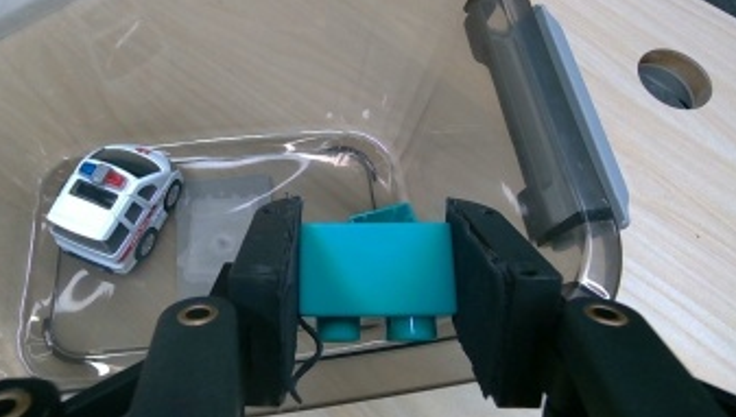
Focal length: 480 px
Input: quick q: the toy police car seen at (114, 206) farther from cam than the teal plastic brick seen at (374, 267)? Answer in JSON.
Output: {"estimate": true}
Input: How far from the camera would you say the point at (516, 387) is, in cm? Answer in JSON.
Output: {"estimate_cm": 8}
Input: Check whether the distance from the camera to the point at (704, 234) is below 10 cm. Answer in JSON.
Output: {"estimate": false}
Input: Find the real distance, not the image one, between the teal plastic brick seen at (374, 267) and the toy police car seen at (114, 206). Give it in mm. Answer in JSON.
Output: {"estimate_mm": 157}
